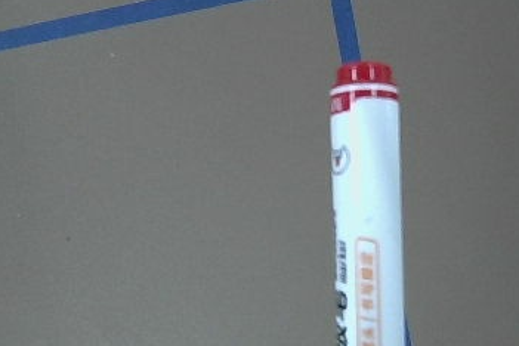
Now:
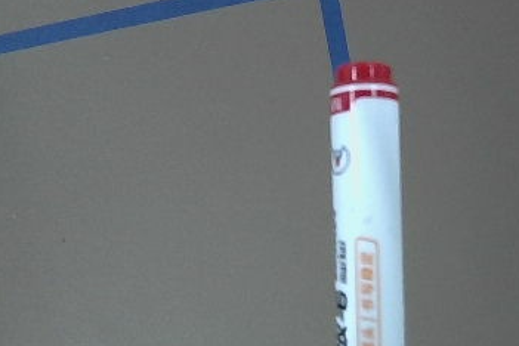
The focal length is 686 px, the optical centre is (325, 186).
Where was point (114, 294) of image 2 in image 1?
[120, 294]
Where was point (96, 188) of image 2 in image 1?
[102, 186]
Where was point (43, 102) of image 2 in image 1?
[48, 99]
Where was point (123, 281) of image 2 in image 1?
[129, 280]
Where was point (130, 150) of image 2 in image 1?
[137, 147]
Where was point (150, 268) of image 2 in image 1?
[156, 267]
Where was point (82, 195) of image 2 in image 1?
[87, 194]
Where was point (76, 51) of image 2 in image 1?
[81, 47]
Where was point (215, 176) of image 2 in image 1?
[222, 174]
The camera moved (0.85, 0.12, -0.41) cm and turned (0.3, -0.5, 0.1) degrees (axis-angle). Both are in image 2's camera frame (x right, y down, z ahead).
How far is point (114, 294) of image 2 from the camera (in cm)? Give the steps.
In image 1: (120, 294)
Lens distortion: small
Without the rotation = (120, 294) rotated by (-0.3, 0.5, -0.1) degrees = (127, 298)
Parallax in x = 127 - 114 = 13 px
Pixels from centre = 127 - 325 = -198 px
Depth = (focal length * move right - pixels from centre * move ahead) / parallax = (686 * 0.85 - (-198) * (-0.41)) / 13 = (583.1 - 81.18) / 13 = 501.92 / 13 = 38.6 cm
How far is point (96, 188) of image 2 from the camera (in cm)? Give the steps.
In image 1: (102, 186)
Lens distortion: small
Without the rotation = (102, 186) rotated by (-0.3, 0.5, -0.1) degrees = (109, 190)
Parallax in x = 109 - 96 = 13 px
Pixels from centre = 109 - 325 = -216 px
Depth = (focal length * move right - pixels from centre * move ahead) / parallax = (686 * 0.85 - (-216) * (-0.41)) / 13 = (583.1 - 88.56) / 13 = 494.54 / 13 = 38.0 cm
